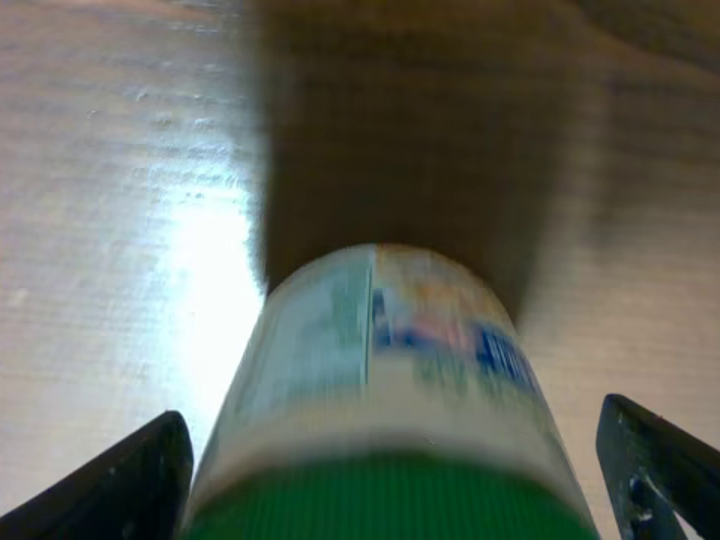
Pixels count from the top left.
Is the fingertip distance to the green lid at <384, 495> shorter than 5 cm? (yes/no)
yes
